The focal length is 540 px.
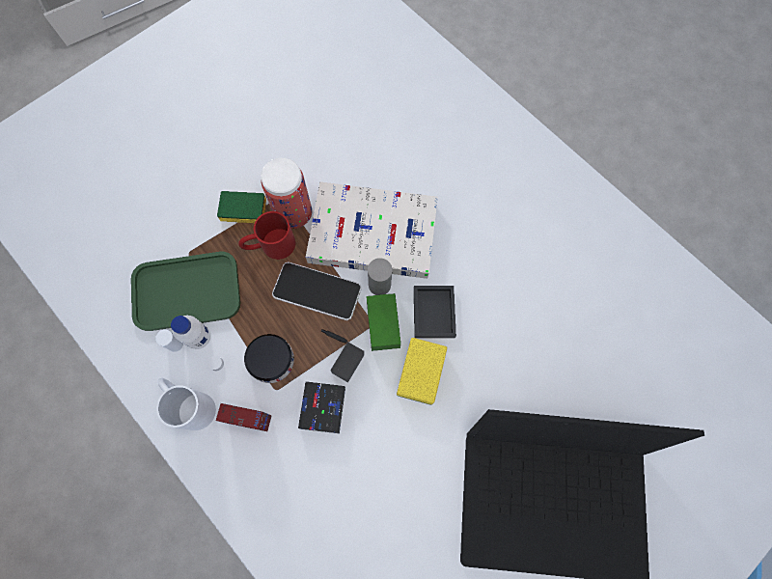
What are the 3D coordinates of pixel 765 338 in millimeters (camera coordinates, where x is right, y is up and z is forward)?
(720, -92, 1016)

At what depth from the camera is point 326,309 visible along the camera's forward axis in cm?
100.9

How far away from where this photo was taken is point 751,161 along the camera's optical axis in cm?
202.8

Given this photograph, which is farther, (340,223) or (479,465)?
(340,223)

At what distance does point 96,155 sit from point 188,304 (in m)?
0.392

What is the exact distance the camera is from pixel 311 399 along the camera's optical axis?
93.9cm

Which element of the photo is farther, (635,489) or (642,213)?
(642,213)

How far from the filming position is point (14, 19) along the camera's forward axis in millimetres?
2171

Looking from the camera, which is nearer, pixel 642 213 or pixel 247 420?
pixel 247 420

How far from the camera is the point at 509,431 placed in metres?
0.861

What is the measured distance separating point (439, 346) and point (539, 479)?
282 mm

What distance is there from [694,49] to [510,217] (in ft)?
5.589

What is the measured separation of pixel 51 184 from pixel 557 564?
118.7 cm

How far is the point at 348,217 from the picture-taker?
3.408ft

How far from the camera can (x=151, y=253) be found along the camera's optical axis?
3.437ft

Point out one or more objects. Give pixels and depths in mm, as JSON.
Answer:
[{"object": "mug", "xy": [271, 232], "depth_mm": 1059}]

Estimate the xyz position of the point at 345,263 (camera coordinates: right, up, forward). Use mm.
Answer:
(-76, 49, 1020)

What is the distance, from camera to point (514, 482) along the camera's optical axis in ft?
3.018
